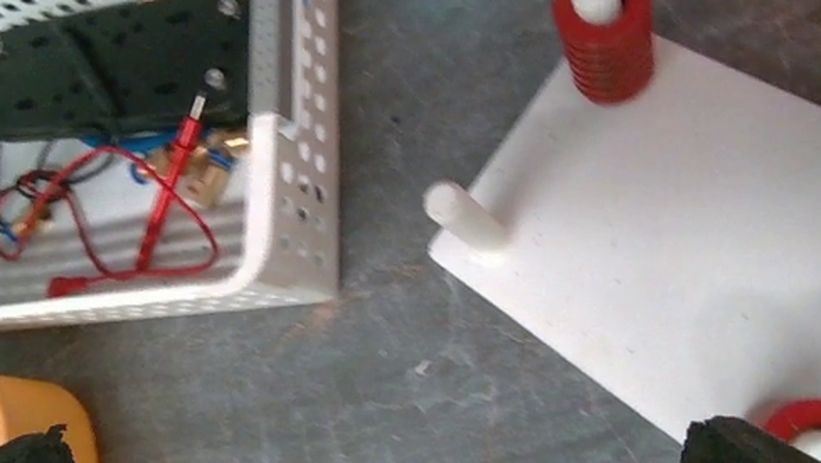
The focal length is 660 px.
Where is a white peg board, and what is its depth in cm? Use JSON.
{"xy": [695, 238], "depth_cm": 22.6}
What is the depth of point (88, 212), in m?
0.376
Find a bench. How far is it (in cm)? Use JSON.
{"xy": [392, 389], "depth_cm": 27.7}
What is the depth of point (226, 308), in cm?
30.5
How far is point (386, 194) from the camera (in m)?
0.299
